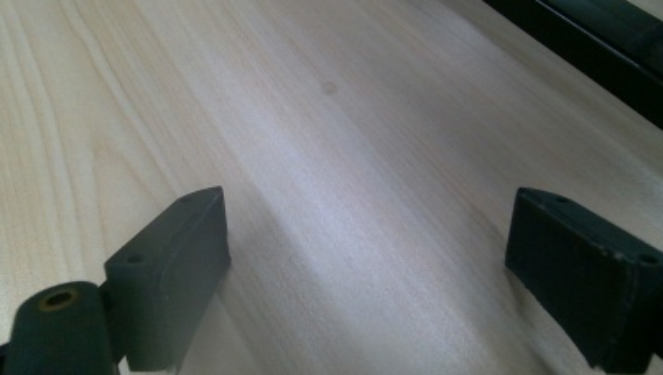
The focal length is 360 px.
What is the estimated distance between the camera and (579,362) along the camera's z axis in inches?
3.44

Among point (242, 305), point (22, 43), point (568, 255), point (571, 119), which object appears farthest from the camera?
point (22, 43)

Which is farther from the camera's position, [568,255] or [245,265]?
[245,265]

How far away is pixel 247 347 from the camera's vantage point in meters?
0.092

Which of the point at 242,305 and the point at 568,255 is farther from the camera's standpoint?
the point at 242,305

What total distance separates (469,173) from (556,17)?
0.077 meters

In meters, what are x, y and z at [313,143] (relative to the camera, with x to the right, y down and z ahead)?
(-0.006, -0.015, 0.122)

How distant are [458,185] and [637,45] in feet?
0.275

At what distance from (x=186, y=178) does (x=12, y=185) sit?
57 mm

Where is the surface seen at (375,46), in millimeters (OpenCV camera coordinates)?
(18, -57, 143)

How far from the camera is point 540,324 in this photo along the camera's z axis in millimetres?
92

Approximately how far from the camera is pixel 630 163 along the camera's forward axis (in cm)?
11.4

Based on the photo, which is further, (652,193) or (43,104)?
(43,104)

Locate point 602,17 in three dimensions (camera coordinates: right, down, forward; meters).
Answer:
(0.101, -0.063, 0.131)

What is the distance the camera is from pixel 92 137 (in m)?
0.126

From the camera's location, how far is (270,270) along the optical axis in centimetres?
10.2

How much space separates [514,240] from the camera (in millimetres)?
88

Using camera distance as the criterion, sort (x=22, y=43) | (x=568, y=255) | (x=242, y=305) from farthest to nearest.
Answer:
(x=22, y=43)
(x=242, y=305)
(x=568, y=255)

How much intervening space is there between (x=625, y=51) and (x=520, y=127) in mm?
46

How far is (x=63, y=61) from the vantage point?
0.144 metres

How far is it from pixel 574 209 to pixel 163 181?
113 millimetres

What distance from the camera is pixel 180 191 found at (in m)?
0.114

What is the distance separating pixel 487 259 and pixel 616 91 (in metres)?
0.084
